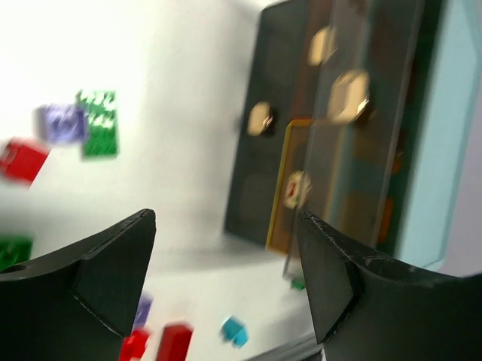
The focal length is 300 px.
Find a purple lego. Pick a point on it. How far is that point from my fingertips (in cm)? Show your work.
Where the fingertips would meet: at (224, 216), depth ≈ 14.9 cm
Purple lego: at (64, 122), depth ≈ 25.6 cm
Forward = object depth - fingertip depth = 25.6 - 14.9 = 10.7 cm
Right of the fingertips ≈ -14.4 cm
Down from the fingertips ≈ -7.0 cm
Total distance = √(forward² + right² + down²) = √(10.7² + (-14.4)² + (-7.0)²) = 19.3 cm
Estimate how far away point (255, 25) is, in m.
0.423
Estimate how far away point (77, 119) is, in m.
0.263
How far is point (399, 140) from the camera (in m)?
0.280
